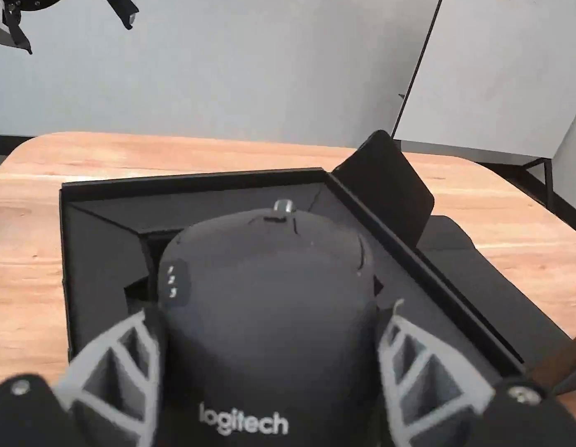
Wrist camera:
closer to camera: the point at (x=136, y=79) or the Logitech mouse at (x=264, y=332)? the Logitech mouse at (x=264, y=332)
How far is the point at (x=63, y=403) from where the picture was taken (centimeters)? 7.0 centimeters
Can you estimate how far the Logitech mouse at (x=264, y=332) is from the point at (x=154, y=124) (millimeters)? 1998 millimeters
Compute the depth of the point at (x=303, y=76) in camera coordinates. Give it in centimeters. 195.7 centimeters
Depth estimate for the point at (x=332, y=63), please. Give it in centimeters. 195.5 centimeters
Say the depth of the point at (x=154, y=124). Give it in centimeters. 191.3 centimeters
